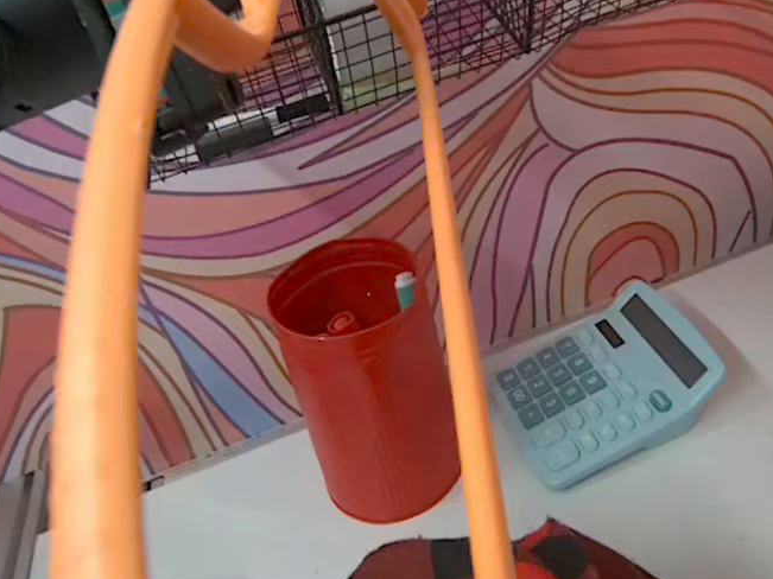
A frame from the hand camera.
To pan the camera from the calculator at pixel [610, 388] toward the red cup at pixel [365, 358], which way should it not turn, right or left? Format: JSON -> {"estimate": "right"}
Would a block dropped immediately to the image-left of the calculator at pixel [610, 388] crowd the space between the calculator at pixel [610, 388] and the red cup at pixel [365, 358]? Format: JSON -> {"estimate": "yes"}
